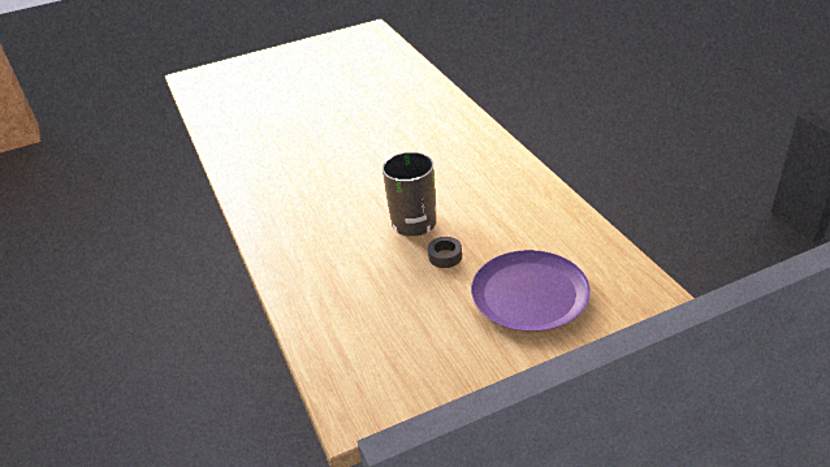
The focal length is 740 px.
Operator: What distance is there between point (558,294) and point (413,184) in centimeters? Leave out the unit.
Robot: 26.4
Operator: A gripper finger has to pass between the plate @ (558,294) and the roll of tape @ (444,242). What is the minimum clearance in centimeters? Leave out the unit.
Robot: 4.1
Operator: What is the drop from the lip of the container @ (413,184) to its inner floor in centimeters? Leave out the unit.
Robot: 10.5
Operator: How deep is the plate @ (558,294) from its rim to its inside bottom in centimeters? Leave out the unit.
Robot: 1.0
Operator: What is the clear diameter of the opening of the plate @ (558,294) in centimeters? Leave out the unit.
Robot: 16.0
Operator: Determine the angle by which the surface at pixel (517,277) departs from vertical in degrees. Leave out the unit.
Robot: 90
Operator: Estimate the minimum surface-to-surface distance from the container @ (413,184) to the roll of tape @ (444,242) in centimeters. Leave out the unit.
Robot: 3.9
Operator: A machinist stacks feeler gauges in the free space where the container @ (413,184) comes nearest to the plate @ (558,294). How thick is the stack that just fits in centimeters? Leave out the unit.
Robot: 12.6
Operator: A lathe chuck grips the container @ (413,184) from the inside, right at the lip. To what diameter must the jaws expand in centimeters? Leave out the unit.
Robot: 7.3
